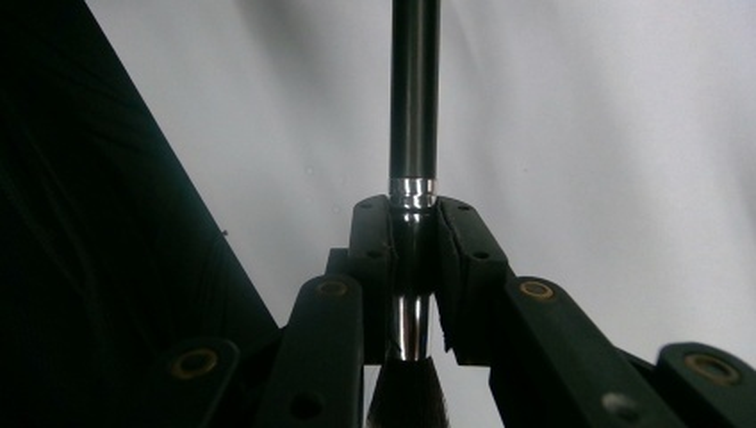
Judging from the image, the silver ferrule at (410, 191) is about 1.1 cm long.
Looking through the camera, the silver ferrule at (410, 191) is about 8.7 cm away.
